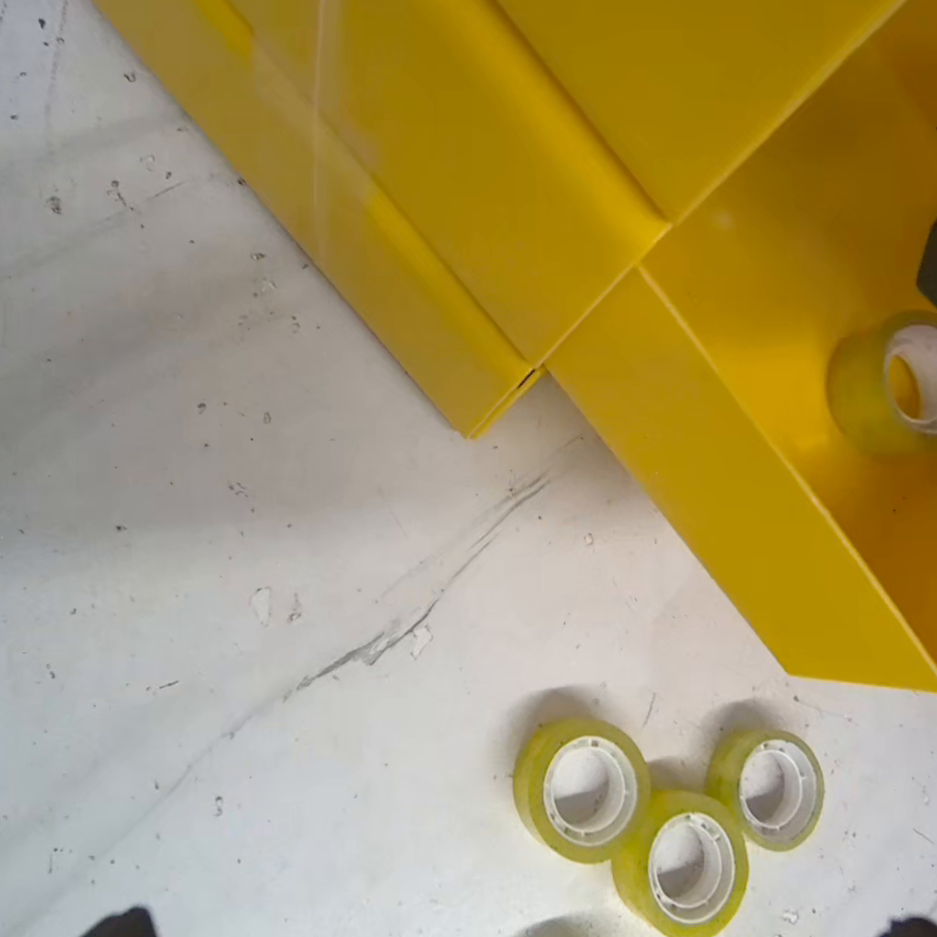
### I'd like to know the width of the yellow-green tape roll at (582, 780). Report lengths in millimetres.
48 mm

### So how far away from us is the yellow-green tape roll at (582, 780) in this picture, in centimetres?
28 cm

